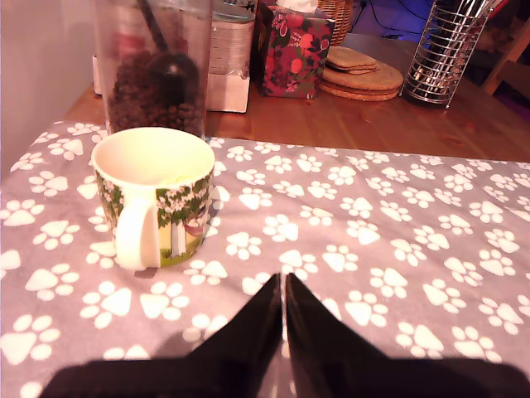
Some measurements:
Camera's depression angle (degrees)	36°
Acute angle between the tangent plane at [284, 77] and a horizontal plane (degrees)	87°
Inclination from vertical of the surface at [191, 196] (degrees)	2°
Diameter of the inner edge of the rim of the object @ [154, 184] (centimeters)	7.8 centimeters
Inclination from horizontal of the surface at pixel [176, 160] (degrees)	86°
